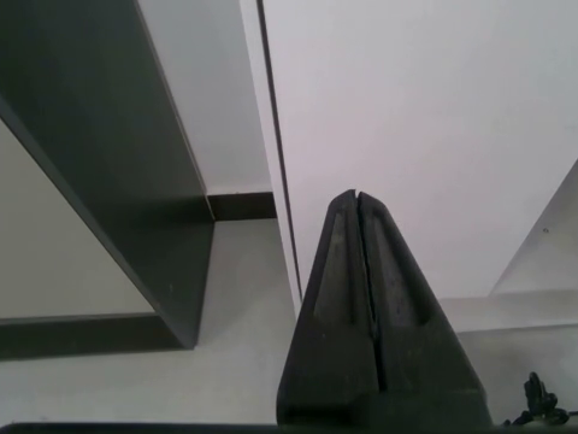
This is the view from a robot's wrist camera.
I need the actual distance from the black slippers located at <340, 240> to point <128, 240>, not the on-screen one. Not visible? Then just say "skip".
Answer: skip
Along the viewing direction, how far away is the floor located at <242, 362>? Not visible? Then just say "skip".
Answer: Approximately 58.4 cm.
Of the dark panel located at <74, 157> and point <514, 350>, which one is farther from the camera? Not visible? Then just say "skip".
Answer: Point <514, 350> is deeper.
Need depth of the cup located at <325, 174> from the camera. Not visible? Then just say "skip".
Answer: skip
